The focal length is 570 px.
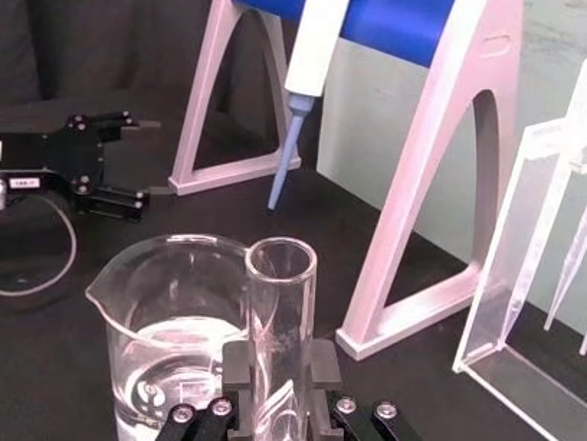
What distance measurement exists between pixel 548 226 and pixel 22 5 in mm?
703

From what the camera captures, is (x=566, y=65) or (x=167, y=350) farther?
(x=566, y=65)

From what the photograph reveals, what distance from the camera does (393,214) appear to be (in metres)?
0.387

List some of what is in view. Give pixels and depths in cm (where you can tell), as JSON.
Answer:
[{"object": "beaker", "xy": [151, 327]}, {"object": "tube", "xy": [281, 297], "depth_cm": 13.3}]

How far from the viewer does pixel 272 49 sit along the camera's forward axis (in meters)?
0.591

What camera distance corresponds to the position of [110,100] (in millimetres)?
830

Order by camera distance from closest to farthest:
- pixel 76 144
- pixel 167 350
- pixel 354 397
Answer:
pixel 167 350 → pixel 354 397 → pixel 76 144

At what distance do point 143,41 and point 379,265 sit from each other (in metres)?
0.627

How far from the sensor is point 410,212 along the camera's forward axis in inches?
15.00

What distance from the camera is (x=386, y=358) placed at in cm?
43.3

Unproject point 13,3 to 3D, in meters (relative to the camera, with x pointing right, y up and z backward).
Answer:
(-0.378, 0.294, -0.715)

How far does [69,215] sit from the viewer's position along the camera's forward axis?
54.2 centimetres

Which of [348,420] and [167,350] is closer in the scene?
[348,420]

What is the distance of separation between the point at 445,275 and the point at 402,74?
0.469 meters

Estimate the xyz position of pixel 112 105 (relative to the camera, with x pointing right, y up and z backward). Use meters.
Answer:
(-0.269, 0.171, -0.816)

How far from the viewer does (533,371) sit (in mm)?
426

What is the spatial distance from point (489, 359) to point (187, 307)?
226 millimetres

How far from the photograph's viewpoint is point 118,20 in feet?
2.694
